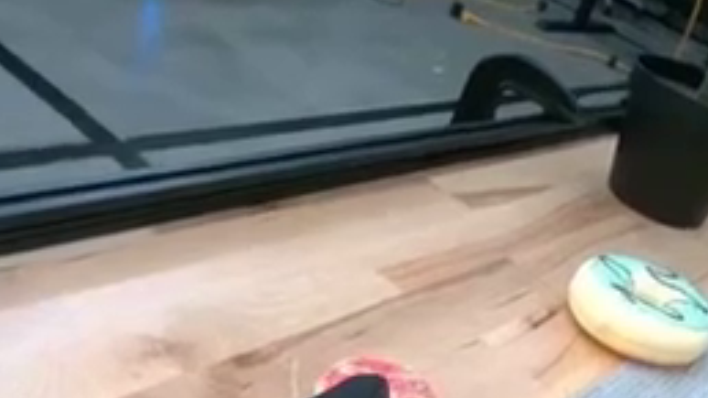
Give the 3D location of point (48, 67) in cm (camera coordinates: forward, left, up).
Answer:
(283.3, 84.2, 36.8)

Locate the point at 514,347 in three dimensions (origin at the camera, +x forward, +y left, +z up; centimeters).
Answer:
(44.7, -8.2, -7.6)

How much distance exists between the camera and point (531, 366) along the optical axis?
0.43 metres

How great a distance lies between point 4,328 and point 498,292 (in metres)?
0.24

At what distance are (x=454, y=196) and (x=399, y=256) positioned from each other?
11.1 cm

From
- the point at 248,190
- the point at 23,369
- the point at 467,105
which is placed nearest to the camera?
the point at 23,369

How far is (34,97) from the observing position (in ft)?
8.73

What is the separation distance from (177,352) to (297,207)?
0.534ft

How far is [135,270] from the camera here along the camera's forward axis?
42.9 cm

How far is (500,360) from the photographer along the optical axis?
433 mm

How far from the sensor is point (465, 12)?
4.59 m

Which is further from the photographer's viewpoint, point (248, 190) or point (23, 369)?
point (248, 190)

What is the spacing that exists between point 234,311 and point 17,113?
7.516 ft

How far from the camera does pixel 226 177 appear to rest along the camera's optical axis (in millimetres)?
508

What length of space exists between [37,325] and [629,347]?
0.917 feet

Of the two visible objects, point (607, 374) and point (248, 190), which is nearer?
point (607, 374)

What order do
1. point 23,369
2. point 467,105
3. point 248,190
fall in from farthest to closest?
point 467,105 > point 248,190 > point 23,369

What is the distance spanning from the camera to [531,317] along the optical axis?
480 mm

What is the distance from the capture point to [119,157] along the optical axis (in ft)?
8.14

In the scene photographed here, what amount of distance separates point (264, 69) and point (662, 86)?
2.75m

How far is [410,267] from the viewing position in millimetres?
496

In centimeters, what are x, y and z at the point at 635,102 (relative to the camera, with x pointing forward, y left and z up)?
(66.7, -21.7, 7.5)
